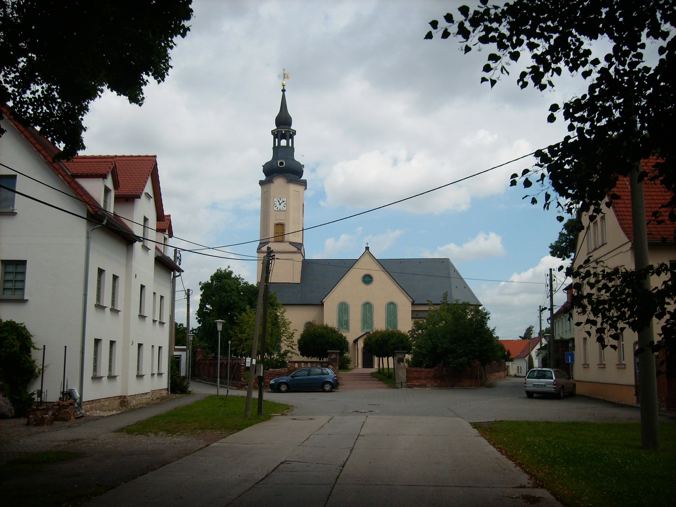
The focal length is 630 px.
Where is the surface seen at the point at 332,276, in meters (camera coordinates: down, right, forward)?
(2.52, -0.61, 70.75)

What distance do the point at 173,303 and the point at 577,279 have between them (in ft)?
87.5

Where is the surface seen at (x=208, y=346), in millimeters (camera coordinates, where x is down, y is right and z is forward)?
(8562, -11933, 58501)

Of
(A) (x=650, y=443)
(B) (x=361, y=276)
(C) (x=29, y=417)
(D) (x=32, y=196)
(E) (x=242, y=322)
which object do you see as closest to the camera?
(A) (x=650, y=443)

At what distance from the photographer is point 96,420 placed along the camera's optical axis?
1806 centimetres

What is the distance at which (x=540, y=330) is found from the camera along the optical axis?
2043 inches

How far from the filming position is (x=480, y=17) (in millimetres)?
6726

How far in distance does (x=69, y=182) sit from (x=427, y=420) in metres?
12.6

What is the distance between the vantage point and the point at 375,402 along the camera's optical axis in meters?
27.1

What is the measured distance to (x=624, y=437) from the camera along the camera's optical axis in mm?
13851

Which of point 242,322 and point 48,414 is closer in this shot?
point 48,414

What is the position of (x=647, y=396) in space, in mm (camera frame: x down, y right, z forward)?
(2711, 5879, 12046)

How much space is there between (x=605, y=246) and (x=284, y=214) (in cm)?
4229

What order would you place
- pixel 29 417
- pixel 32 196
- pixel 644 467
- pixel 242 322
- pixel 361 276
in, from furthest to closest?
pixel 361 276, pixel 242 322, pixel 32 196, pixel 29 417, pixel 644 467

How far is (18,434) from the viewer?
14431 millimetres

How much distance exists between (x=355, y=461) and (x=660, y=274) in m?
5.90

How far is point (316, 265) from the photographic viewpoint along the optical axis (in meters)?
72.1

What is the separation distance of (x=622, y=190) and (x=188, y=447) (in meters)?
19.5

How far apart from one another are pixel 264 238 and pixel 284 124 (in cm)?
1198

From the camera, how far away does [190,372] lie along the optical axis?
5650cm

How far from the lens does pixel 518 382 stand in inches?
2131

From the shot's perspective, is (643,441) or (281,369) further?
(281,369)

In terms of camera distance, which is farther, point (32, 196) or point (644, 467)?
point (32, 196)
